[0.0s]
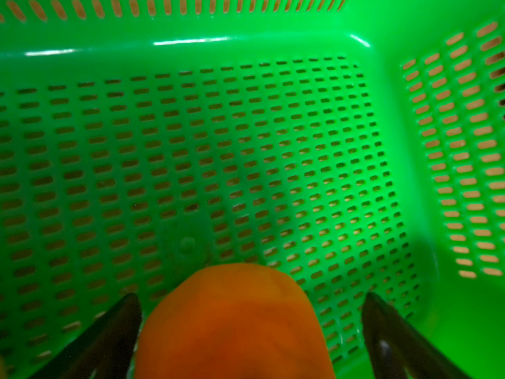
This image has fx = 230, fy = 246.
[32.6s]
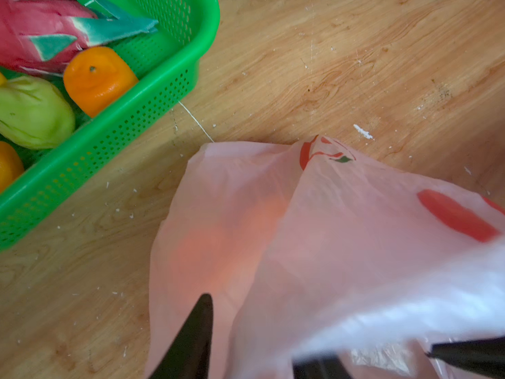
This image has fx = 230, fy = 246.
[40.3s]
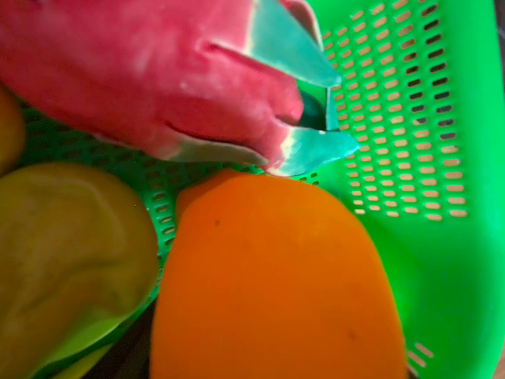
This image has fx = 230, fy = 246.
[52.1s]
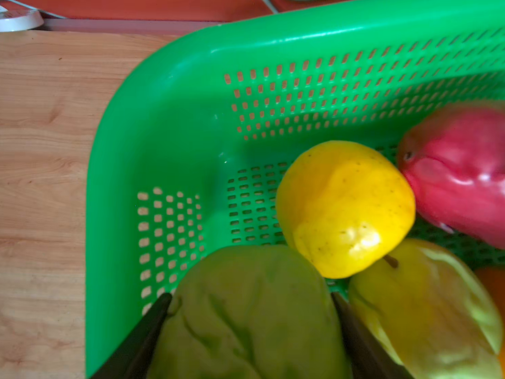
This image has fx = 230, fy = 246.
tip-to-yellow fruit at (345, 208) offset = 2 inches right, 1 inch up and 1 inch forward
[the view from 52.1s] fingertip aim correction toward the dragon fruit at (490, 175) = 5 inches right and 1 inch up
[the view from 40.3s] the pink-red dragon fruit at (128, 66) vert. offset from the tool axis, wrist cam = 3 inches up
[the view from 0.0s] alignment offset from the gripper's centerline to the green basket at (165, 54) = 2 inches left and 3 inches up
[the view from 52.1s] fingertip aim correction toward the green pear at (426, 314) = 3 inches right and 1 inch down
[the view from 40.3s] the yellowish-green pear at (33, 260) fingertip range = 3 inches
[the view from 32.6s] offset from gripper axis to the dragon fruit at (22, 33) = 9 inches left and 4 inches up
